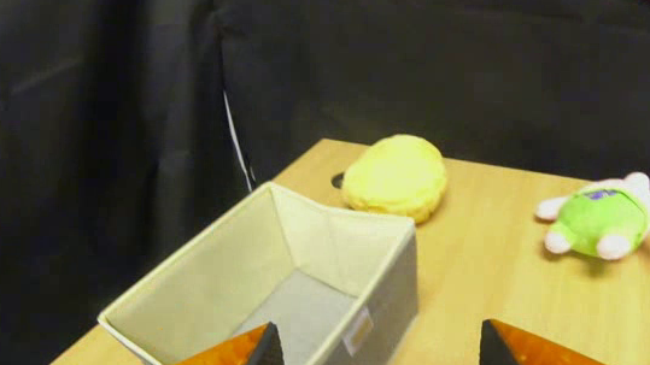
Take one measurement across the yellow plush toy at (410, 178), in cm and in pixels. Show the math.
Physical span ≈ 14.8 cm
Endpoints: (350, 165), (447, 186)
Apparent span = sqrt((447 - 350)^2 + (186 - 165)^2) = 99 px
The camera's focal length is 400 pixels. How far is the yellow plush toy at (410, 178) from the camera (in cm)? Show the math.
Depth = focal length * physical span / apparent span = 400 * 14.8 / 99 = 59.8 cm
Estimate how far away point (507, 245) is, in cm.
55.1
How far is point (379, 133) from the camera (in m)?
0.940
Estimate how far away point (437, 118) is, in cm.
84.1
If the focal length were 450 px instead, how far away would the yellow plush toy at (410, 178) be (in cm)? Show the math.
Depth = focal length * physical span / apparent span = 450 * 14.8 / 99 = 67.3 cm
